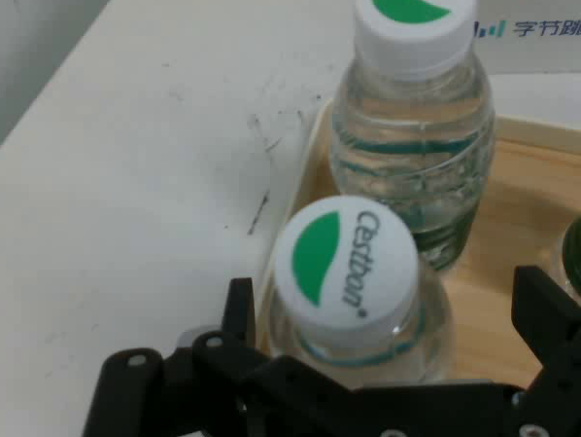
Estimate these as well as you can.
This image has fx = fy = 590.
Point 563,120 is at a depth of 348 mm.
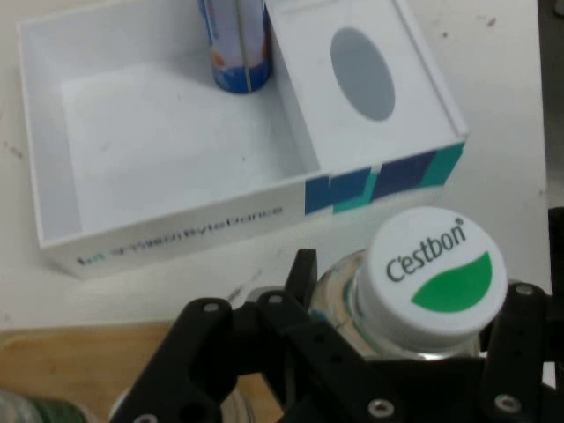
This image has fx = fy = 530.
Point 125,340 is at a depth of 394 mm.
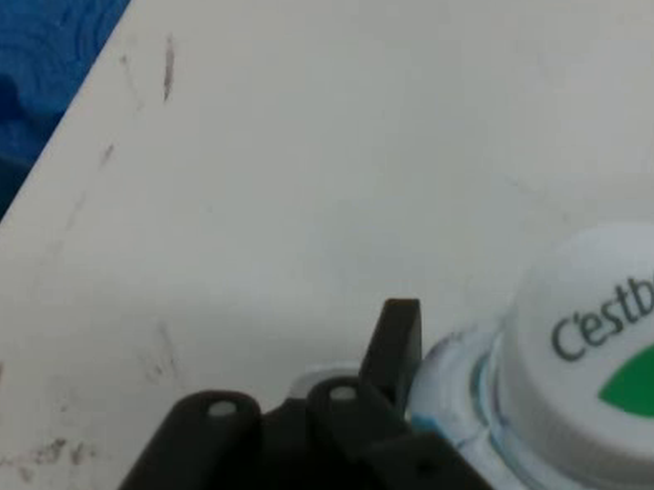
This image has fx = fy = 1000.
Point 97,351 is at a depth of 397 mm.
